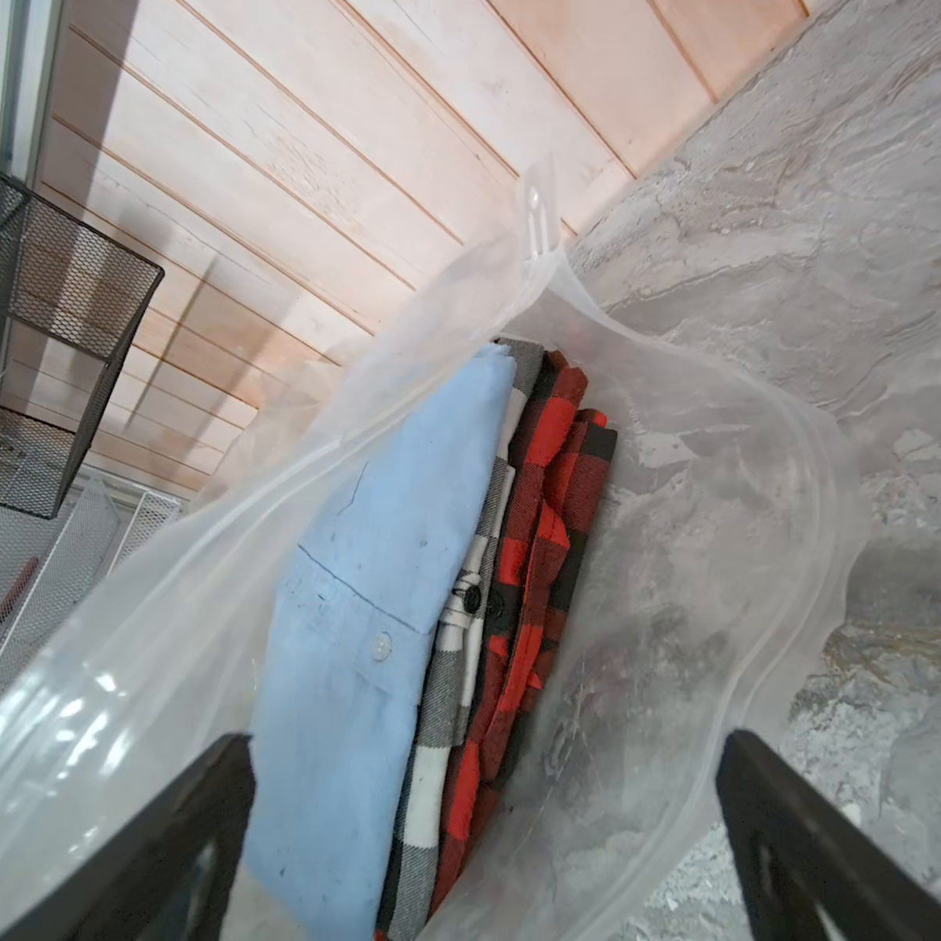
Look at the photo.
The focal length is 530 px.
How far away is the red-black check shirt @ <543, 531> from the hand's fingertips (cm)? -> Around 16.8 cm
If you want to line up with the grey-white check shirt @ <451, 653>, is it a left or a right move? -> Left
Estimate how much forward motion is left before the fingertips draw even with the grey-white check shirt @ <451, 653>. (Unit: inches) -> Around 4.7 in
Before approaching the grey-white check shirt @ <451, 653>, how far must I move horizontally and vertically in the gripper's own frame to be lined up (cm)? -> 2.0 cm to the left / 9.4 cm down
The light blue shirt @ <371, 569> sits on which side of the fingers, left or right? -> Left
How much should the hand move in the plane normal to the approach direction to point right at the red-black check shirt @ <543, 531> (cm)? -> 2.3 cm to the right / 5.6 cm down
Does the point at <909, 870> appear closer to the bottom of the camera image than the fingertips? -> Yes
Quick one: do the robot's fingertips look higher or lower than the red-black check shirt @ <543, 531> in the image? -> Lower
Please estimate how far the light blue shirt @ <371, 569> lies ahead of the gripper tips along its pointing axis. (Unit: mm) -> Around 148 mm
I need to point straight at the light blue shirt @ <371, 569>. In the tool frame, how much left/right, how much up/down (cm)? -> 6.2 cm to the left / 7.2 cm down
